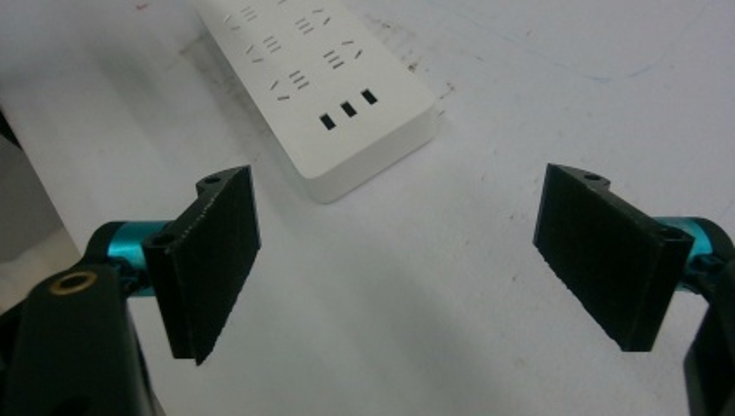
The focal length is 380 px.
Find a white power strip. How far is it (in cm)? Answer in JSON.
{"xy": [345, 104], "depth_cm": 21.5}
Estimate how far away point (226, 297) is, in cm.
9.1
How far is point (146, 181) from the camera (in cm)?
25.5
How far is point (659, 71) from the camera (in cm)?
22.4
